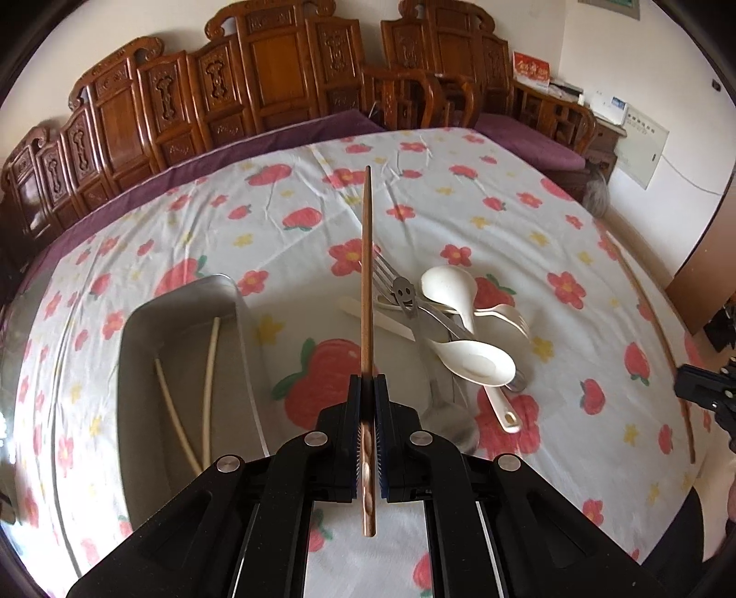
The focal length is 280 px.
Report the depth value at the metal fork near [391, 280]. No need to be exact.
Depth: 272 mm.
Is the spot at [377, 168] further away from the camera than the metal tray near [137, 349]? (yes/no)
Yes
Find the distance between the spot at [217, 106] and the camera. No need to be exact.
It's 765 mm away.
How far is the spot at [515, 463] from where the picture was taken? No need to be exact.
The depth is 63 mm.
